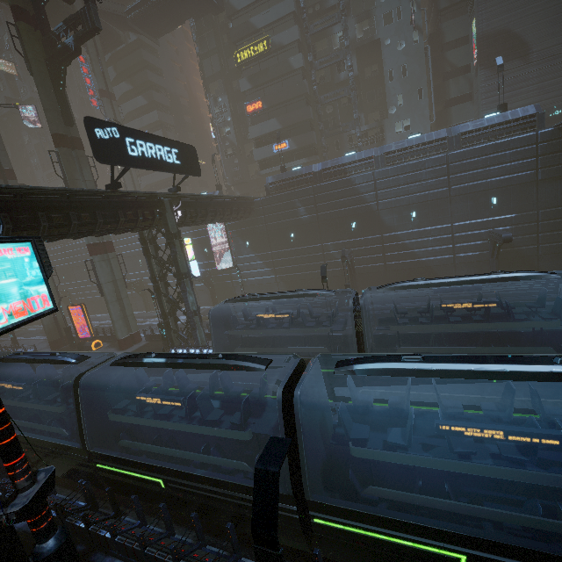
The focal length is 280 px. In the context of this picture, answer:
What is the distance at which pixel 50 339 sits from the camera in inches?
1192

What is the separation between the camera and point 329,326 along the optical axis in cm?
1338

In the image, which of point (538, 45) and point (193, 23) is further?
point (193, 23)

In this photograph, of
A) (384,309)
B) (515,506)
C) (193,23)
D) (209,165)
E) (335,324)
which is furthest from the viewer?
(209,165)

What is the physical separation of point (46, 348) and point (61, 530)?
35.8m

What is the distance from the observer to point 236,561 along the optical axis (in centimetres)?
751

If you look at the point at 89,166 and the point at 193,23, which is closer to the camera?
the point at 89,166

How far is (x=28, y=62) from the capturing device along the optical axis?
21.7 meters

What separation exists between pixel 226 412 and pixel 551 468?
8.00 meters

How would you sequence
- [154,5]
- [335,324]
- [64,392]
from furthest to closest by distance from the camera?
[154,5] > [335,324] > [64,392]

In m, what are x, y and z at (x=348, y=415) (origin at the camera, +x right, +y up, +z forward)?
(1.66, -3.32, 6.93)

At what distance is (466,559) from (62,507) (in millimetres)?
11510

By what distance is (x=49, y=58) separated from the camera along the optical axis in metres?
22.2

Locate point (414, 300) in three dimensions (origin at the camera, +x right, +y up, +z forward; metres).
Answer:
(11.83, -1.76, 24.98)

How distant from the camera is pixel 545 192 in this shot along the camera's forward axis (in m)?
22.3

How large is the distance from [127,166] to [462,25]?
4076 cm

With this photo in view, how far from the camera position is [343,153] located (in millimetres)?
38375

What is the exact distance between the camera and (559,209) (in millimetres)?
22125

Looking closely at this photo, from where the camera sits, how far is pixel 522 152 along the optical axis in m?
22.1

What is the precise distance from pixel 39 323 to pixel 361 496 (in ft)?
199

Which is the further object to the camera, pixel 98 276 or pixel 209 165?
pixel 209 165

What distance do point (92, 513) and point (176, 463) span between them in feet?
11.3

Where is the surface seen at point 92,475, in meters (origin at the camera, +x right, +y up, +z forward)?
(-7.19, -7.42, 10.73)
